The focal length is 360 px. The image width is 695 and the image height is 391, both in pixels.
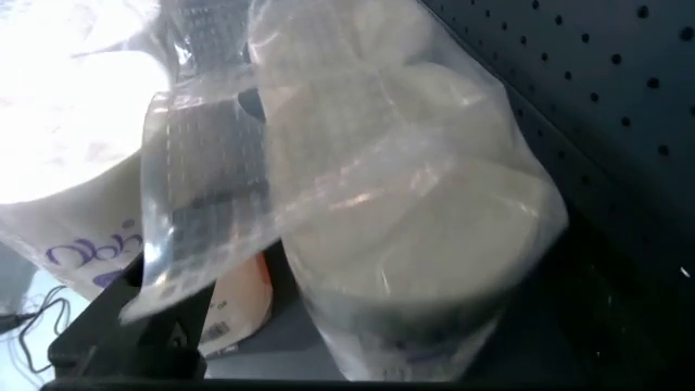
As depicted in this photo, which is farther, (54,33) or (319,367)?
(319,367)

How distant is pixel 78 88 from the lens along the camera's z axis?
13.2 centimetres

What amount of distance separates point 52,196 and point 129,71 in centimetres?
6.1

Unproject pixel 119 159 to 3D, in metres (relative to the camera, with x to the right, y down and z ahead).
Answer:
(-0.068, -0.012, 0.109)

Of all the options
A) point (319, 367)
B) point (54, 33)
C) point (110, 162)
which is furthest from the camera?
point (319, 367)

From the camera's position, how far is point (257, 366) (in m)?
0.203

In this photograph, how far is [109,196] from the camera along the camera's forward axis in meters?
0.113

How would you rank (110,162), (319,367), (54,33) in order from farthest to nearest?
(319,367), (54,33), (110,162)

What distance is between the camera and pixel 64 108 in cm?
12.5

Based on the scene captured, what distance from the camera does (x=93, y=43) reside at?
0.496 ft

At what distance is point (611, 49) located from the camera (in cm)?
20.8

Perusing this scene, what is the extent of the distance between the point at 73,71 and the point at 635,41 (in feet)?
0.895

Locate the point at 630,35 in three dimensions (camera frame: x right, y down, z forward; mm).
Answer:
(159, -90, 197)

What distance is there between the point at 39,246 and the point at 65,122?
4.2 centimetres

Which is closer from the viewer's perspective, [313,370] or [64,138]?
[64,138]

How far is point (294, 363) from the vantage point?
0.661ft

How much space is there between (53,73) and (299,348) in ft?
0.571

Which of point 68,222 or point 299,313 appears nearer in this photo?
point 68,222

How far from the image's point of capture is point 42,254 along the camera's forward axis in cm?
12.0

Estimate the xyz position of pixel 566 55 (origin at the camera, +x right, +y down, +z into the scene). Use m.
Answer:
(0.150, -0.095, 0.240)

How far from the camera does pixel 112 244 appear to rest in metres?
0.127

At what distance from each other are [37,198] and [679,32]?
0.277 meters
